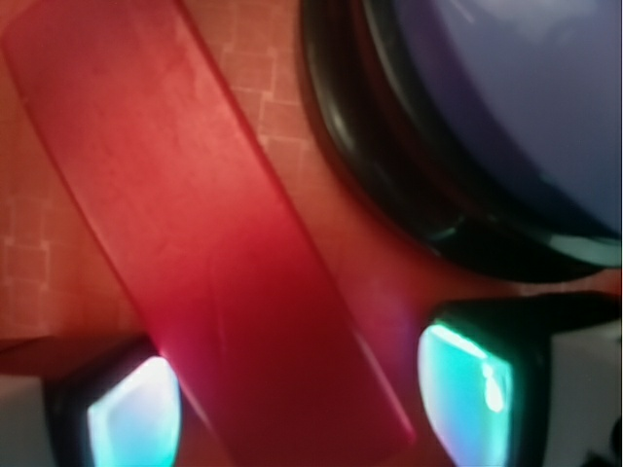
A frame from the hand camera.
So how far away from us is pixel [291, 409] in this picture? 60mm
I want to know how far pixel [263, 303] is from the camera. 58mm
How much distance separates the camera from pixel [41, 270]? 60mm
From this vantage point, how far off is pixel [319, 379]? 60mm
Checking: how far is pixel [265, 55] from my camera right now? 59mm
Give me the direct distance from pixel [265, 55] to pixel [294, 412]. 67mm
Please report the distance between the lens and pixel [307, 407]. 60mm
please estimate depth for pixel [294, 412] 60mm
